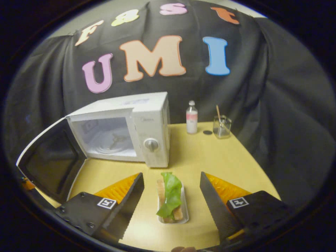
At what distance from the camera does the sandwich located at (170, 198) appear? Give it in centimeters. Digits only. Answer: 19.4
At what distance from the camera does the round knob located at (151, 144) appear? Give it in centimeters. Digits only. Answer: 33.8
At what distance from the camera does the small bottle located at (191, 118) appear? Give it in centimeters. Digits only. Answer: 65.0
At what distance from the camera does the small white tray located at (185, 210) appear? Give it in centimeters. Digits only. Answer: 22.2
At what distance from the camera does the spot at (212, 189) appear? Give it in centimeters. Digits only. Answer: 9.0
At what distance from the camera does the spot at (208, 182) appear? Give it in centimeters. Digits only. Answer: 10.3
